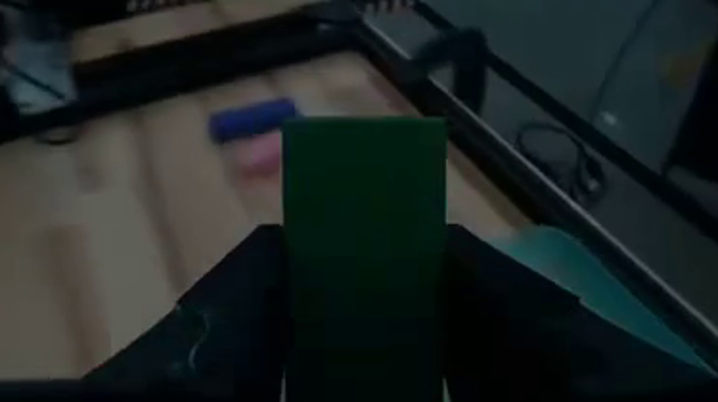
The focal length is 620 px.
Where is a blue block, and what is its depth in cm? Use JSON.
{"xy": [238, 123], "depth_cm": 52.7}
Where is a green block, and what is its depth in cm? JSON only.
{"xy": [360, 163], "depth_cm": 9.2}
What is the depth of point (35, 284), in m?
0.416
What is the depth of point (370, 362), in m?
0.092
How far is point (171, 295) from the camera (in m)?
0.403
